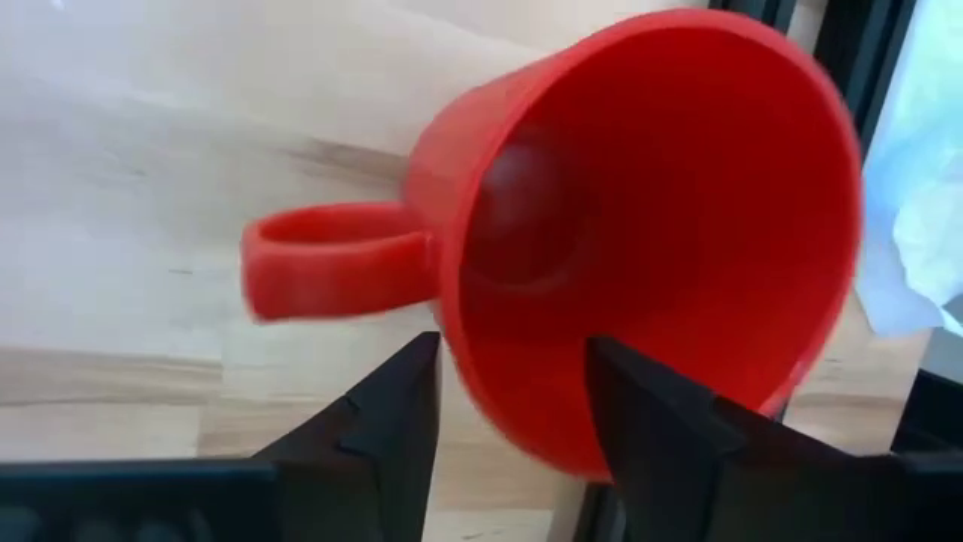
Q1. remaining TCP advance to the red mug located at (632, 226)? Roughly is fine.
A1. Still 58 mm.

Q2. If I want the fingers aimed exactly at the red mug located at (632, 226), how do I shift them without going forward? Roughly is fine.
A2. The offset is 38 mm to the right and 14 mm up.

